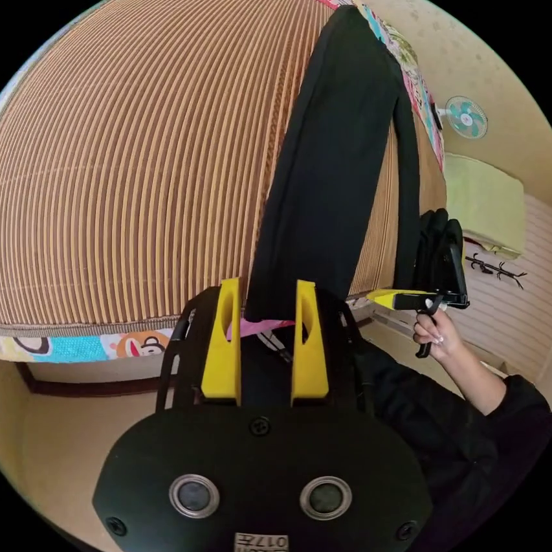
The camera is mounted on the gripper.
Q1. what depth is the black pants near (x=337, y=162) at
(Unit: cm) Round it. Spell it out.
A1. twenty-two centimetres

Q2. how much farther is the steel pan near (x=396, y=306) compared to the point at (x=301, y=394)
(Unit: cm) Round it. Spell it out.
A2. not in this picture

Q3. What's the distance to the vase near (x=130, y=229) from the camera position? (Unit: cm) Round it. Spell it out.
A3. vase not visible

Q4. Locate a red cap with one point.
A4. not in the image

